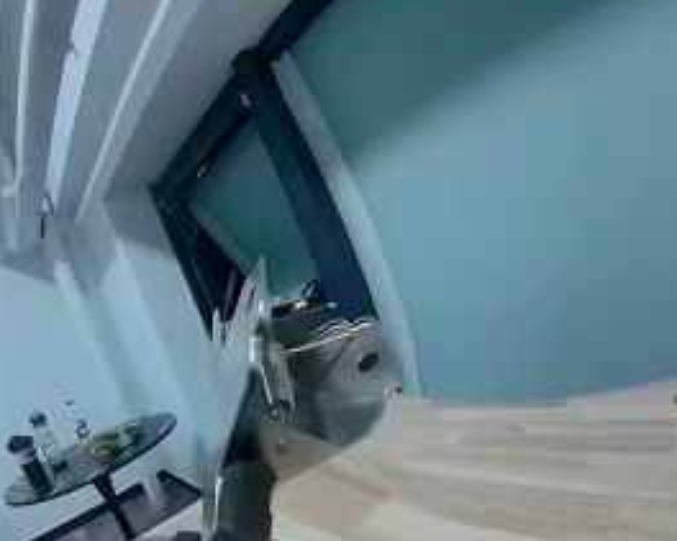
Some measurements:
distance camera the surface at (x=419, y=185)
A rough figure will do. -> 44 in
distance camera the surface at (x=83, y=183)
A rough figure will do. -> 71 in
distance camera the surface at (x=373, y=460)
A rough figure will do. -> 24 in
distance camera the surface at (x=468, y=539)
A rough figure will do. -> 14 in
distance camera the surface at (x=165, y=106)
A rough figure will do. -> 49 in
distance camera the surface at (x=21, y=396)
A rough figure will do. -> 72 in
